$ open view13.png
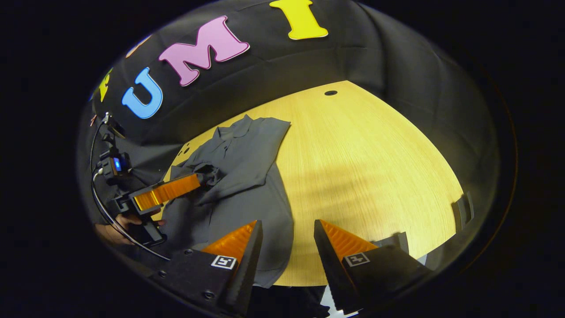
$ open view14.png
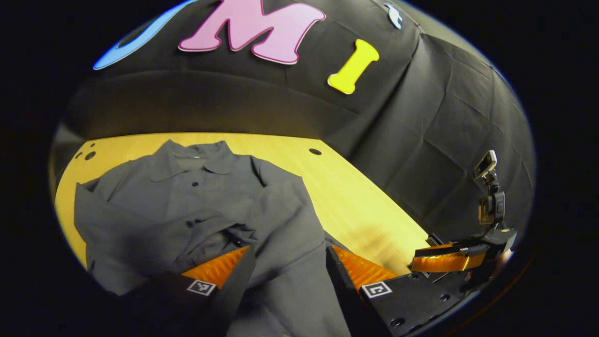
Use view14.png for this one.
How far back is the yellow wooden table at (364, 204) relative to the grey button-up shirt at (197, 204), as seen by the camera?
18.4 cm
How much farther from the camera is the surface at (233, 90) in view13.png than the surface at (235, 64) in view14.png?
19.5 cm
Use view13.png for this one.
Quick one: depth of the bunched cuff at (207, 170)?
34.1 cm
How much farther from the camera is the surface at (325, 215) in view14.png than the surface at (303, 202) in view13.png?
10.7 cm
